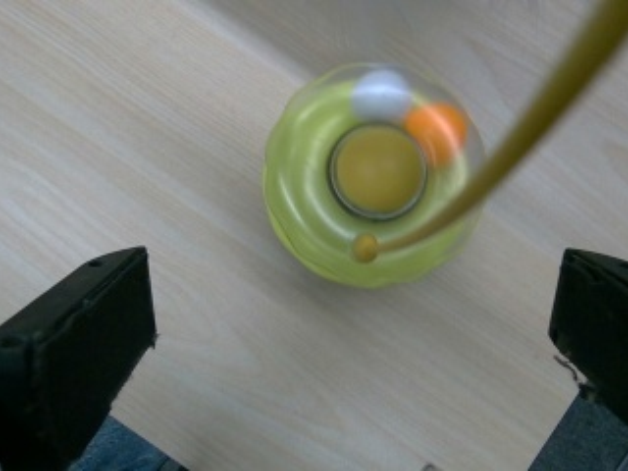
Find a thin yellow wand. Give the pixel, then the depth in mm. Answer in JSON.
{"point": [526, 126], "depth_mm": 215}
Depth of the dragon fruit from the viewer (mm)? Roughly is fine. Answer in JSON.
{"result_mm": null}
Point to the yellow hub. Answer in JSON.
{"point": [379, 169]}
